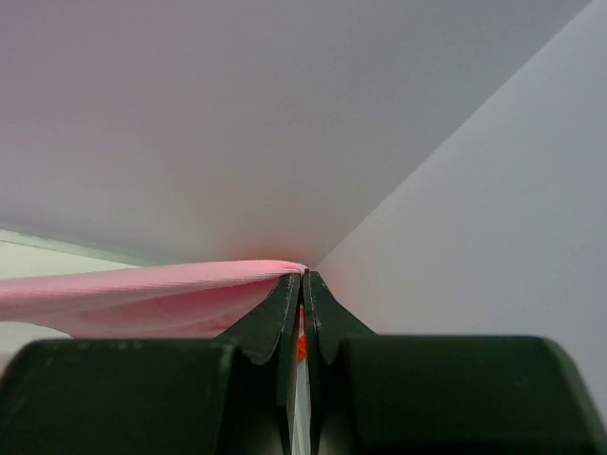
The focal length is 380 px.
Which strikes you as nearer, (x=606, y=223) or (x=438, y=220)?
(x=606, y=223)

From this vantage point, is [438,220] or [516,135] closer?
[516,135]

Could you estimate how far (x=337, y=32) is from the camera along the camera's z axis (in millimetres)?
433

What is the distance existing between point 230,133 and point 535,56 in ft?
1.391

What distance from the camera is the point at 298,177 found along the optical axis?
606mm

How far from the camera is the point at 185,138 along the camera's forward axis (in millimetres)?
516

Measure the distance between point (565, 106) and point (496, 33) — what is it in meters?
0.124

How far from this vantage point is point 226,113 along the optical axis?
494mm

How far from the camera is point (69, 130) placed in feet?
1.573

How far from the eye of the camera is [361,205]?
2.248ft

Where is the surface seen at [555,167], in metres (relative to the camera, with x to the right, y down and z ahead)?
(0.303, -0.070, 0.438)

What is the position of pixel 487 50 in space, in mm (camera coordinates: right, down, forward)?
(244, -228, 480)

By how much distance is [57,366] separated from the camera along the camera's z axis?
0.105ft

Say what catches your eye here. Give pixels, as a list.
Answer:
- cloth [142, 289]

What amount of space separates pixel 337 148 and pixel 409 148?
0.391ft

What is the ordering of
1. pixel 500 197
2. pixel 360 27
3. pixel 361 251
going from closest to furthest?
pixel 360 27 < pixel 500 197 < pixel 361 251

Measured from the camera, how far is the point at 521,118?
491 millimetres

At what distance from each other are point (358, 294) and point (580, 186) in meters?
0.383
